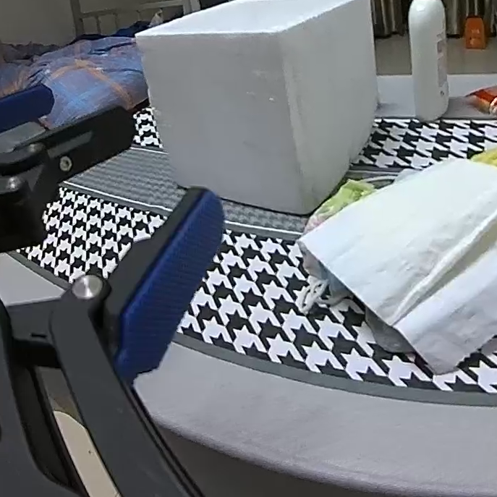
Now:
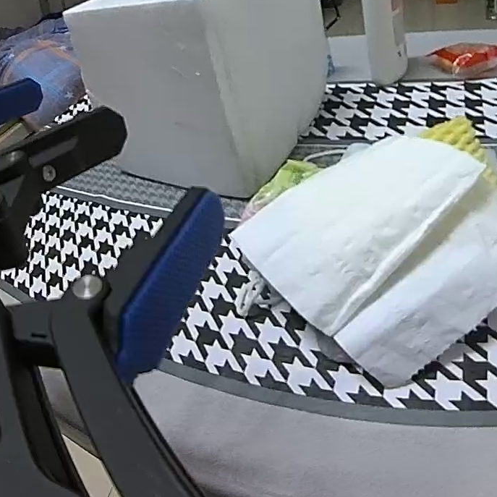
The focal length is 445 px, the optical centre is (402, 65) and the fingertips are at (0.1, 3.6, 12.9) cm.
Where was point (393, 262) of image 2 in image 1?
[448, 262]
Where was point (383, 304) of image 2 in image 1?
[438, 298]
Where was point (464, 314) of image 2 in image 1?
out of view
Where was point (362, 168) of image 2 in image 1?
[420, 184]
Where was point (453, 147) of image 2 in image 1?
out of view
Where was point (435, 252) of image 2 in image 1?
[482, 256]
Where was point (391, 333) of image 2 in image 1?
[444, 322]
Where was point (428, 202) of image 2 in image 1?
[480, 213]
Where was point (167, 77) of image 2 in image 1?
[240, 101]
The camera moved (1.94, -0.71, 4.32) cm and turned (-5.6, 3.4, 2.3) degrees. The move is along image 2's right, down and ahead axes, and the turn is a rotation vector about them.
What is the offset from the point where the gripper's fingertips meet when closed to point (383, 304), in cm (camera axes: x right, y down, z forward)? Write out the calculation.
Same point in image 1: (438, 298)
Lens distortion: large, but it mostly cancels out here
Without the rotation = (438, 298) rotated by (5.6, -3.4, -2.3) degrees = (419, 243)
Shift in y = 243 - 304 = -61 px
Pixels from centre = 243 - 65 = 178 px
Depth = (focal length * move down - pixels from centre * move ahead) / shift = (445 * (-0.71) - 178 * 4.32) / (-61) = (-315.95 - 768.96) / (-61) = -1084.91 / (-61) = 17.8 cm
Right of the camera: about -0.9 cm
Down from the camera: about 10.7 cm
Offset = (right, down, depth) - fingertips = (-0.9, 10.7, 17.8) - (0.1, 3.6, 12.9) = (-1.0, 7.1, 4.9) cm
Would the fingertips close on that exact spot? no
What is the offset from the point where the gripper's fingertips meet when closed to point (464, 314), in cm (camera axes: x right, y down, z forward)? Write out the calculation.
Same point in image 1: out of view, so can't triangulate
Depth by eye: about 18.3 cm
Right of the camera: about 2.9 cm
Down from the camera: about 11.6 cm
Offset = (right, down, depth) - fingertips = (2.9, 11.6, 18.3) - (0.1, 3.6, 12.9) = (2.8, 8.0, 5.4) cm
Would the fingertips close on that exact spot? no
